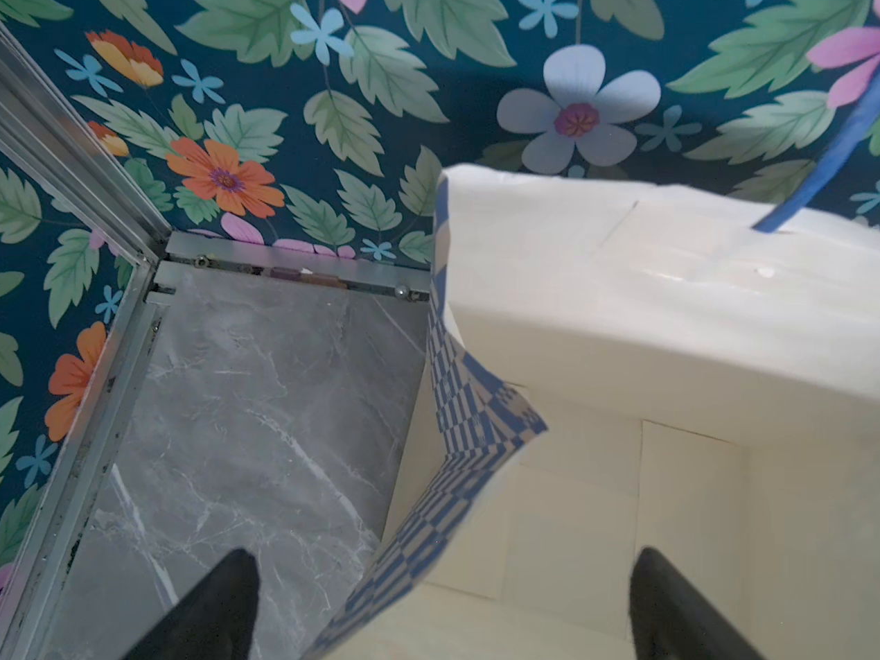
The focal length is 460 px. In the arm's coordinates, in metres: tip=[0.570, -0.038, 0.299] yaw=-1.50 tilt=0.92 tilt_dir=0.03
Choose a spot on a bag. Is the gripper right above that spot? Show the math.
Bag: pixel (827, 344)
Where the gripper would land: (441, 575)
Offset right in the image ≈ 0.162 m
Offset up in the image ≈ 0.075 m
Image right, in the arm's axes = (cos(yaw), sin(yaw)) = (cos(-1.50), sin(-1.50)) = (0.071, -0.997)
Image up, in the arm's axes = (-sin(yaw), cos(yaw)) = (0.997, 0.071)
Move = offset right × image right + offset up × image up = 0.162 × (0.071, -0.997) + 0.075 × (0.997, 0.071) = (0.086, -0.156) m
Goal = tip + move = (0.570, -0.038) + (0.086, -0.156) = (0.656, -0.194) m
Length of the move = √(0.086² + (-0.156)²) = 0.178 m
Lined up (within 0.02 m)? 0.178 ≥ 0.02, so no
